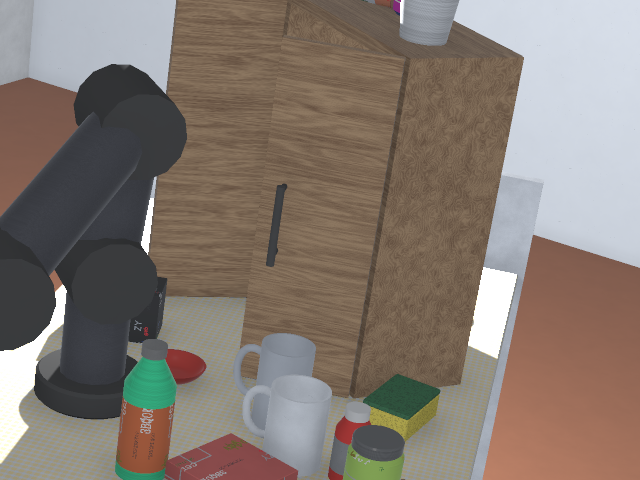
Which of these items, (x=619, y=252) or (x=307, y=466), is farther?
(x=619, y=252)

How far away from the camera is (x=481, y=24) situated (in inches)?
187.33

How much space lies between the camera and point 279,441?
1937 millimetres

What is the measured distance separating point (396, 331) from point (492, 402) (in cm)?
65.1

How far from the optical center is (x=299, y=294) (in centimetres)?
211.7

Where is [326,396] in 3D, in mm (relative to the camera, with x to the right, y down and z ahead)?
(8, 192, 1963)

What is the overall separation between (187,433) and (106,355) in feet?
0.46

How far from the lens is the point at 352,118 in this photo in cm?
202.1

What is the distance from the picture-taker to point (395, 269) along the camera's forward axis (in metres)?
2.11

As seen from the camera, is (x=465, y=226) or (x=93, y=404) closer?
(x=93, y=404)

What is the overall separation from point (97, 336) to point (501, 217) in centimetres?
88.0

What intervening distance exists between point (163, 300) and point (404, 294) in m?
0.35

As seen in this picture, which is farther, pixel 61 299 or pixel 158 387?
pixel 61 299

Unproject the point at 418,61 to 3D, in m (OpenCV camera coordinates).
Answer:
(0.123, -0.223, 1.997)

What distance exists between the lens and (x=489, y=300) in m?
2.55

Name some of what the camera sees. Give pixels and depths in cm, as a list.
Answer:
- sponge (403, 405): 207.8 cm
- mug (293, 420): 192.1 cm

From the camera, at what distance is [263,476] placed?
1.89 m

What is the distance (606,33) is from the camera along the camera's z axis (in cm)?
458.6
